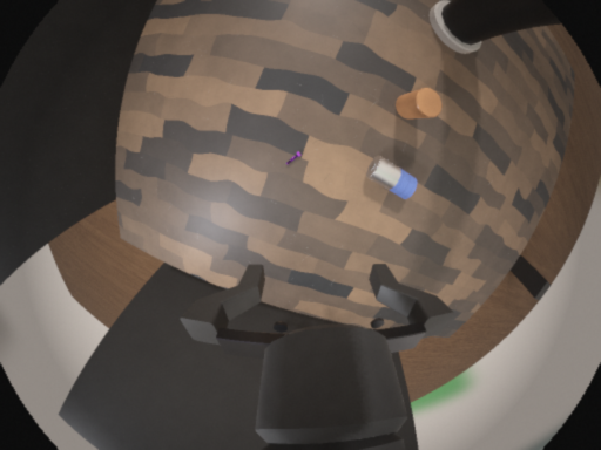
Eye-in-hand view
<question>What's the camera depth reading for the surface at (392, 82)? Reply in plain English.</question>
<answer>Approximately 20.1 cm.</answer>
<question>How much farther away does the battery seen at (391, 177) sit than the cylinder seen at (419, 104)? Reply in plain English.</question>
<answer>Looks like 6.6 cm.</answer>
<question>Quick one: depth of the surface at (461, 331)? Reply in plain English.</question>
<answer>175.2 cm or so.</answer>
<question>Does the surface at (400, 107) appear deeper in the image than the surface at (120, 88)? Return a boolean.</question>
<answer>False</answer>
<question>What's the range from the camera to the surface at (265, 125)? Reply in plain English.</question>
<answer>About 24.0 cm from the camera.</answer>
